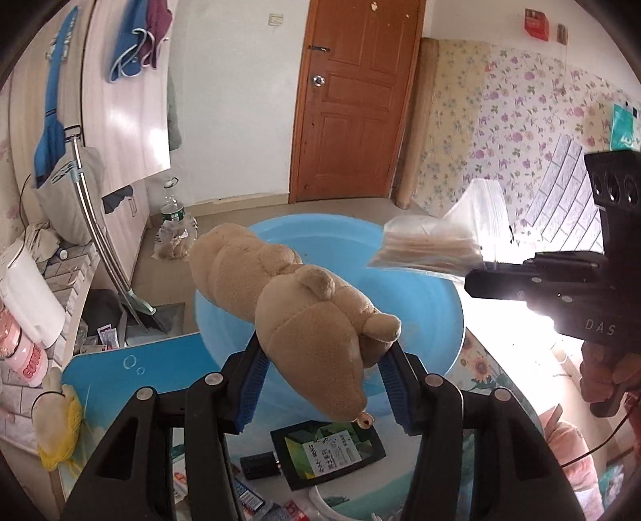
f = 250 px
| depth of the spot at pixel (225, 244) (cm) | 11.3 |
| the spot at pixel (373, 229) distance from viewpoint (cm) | 31.7 |
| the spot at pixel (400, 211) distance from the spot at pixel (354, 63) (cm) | 119.5 |
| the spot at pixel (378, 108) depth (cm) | 147.3 |
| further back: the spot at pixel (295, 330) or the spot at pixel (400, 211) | spot at pixel (400, 211) |
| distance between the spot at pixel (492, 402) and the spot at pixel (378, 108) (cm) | 188.7 |
